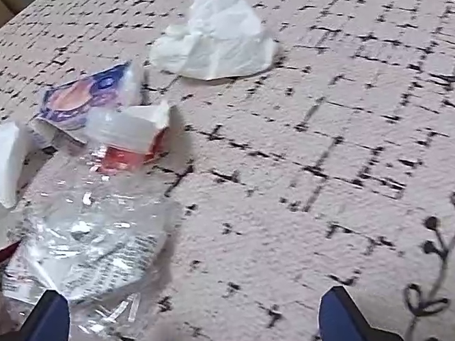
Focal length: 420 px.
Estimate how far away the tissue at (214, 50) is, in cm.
25.7
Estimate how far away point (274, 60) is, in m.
0.252
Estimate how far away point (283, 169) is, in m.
0.195
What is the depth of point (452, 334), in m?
0.120
